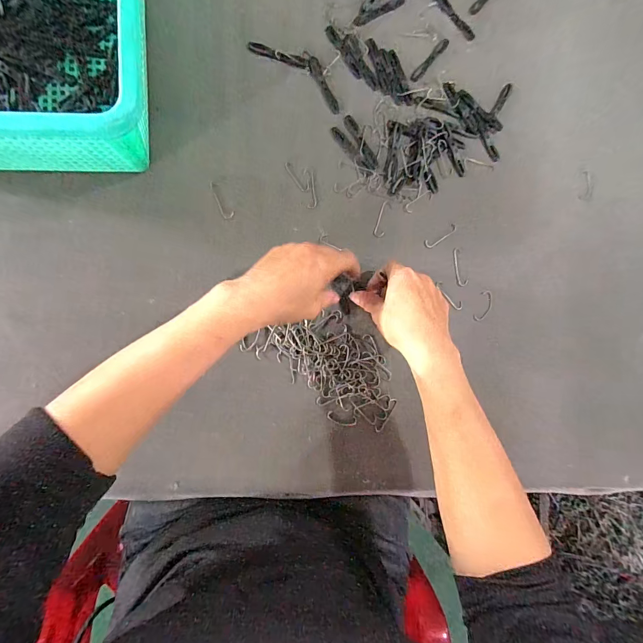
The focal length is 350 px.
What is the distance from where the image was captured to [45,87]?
1.198ft

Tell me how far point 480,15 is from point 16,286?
62.3cm

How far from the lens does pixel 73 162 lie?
33.5cm

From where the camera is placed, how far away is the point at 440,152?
1.383 feet

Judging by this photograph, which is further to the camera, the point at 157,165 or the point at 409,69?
the point at 409,69

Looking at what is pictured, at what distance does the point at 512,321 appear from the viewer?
420 mm

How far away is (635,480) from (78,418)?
23.53 inches

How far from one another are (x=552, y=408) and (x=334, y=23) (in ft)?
1.731

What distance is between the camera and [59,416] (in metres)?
0.225

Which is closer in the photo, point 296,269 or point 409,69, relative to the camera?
point 296,269

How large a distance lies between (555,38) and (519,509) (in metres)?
0.573

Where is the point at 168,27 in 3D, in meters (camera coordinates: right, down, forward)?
(-0.166, -0.320, 0.385)

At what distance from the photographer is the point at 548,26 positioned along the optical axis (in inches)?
18.23

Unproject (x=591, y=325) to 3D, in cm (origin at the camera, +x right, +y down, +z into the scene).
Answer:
(33.1, 0.5, 43.3)

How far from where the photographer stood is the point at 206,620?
295mm

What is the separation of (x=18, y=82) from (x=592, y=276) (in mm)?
669

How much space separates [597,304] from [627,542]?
1.176 ft

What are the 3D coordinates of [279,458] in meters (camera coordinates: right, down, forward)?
(-0.045, 0.145, 0.375)

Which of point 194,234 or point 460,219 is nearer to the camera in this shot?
point 194,234

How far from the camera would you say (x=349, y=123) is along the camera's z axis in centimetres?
41.1

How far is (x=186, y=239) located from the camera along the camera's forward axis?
37.7 cm

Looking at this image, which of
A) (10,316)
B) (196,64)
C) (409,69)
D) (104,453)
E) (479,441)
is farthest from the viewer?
(409,69)

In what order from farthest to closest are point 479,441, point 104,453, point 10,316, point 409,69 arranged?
point 409,69
point 10,316
point 479,441
point 104,453
